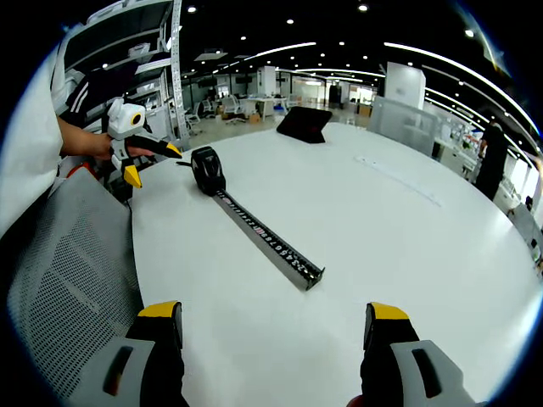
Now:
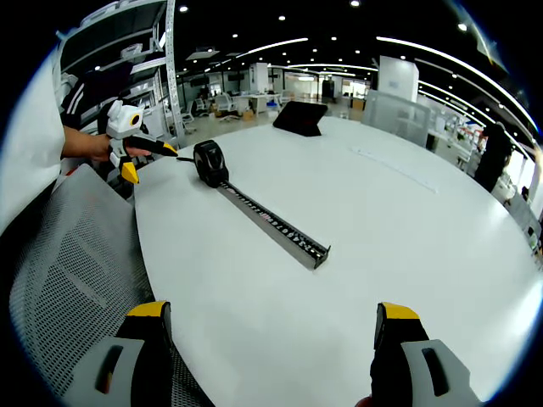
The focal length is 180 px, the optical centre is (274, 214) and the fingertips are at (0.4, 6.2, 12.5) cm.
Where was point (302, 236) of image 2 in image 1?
[296, 254]
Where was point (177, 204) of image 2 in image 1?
[173, 212]
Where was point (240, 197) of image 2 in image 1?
[235, 209]
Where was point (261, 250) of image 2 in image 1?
[253, 267]
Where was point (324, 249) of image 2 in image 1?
[317, 270]
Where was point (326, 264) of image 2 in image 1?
[318, 286]
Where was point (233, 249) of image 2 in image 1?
[224, 264]
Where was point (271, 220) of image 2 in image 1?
[265, 236]
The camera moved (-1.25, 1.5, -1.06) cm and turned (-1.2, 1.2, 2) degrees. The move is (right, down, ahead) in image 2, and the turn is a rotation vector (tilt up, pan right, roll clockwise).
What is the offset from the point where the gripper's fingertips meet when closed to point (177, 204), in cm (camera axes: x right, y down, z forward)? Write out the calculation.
Same point in image 1: (173, 212)
Lens distortion: too large to triangulate
Estimated depth ≈ 30.0 cm
Right of the camera ≈ -18.0 cm
Down from the camera ≈ -1.9 cm
Offset = (right, down, depth) − fingertips = (-18.0, -1.9, 30.0) − (0.4, 6.2, 12.5) = (-18.4, -8.1, 17.5) cm
Between the fingers? no
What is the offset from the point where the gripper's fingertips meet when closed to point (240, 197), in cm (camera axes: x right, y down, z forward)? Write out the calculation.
Same point in image 1: (235, 209)
Lens distortion: too large to triangulate
Estimated depth ≈ 29.4 cm
Right of the camera = (x − centre x) × depth ÷ focal length = (240 − 274) × 29.4 ÷ 180 = -5.6 cm
Down from the camera = (y − centre y) × depth ÷ focal length = (197 − 214) × 29.4 ÷ 180 = -2.8 cm
Offset = (right, down, depth) − fingertips = (-5.6, -2.8, 29.4) − (0.4, 6.2, 12.5) = (-6.0, -9.0, 16.9) cm
Between the fingers? no
